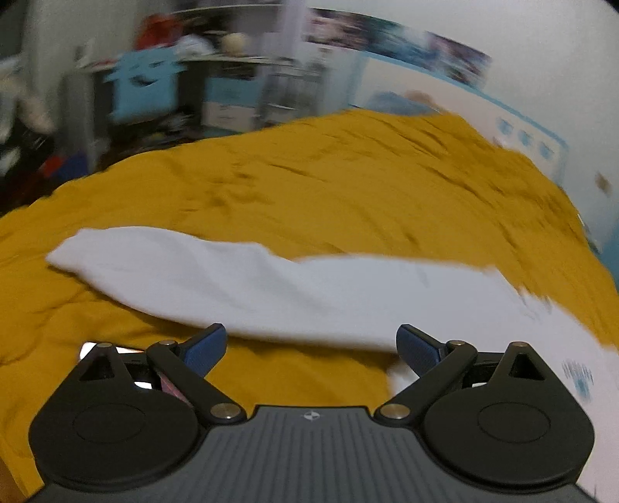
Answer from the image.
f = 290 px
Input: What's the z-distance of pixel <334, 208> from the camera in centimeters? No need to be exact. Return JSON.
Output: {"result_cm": 51}
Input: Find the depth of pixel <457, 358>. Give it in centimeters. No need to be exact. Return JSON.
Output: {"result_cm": 8}
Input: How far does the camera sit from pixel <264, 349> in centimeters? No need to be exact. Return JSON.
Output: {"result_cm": 25}
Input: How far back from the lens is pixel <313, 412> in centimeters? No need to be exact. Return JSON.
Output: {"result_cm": 6}
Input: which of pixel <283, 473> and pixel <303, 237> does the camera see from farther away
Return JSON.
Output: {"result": "pixel <303, 237>"}
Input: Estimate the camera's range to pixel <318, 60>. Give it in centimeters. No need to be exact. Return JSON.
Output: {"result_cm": 175}
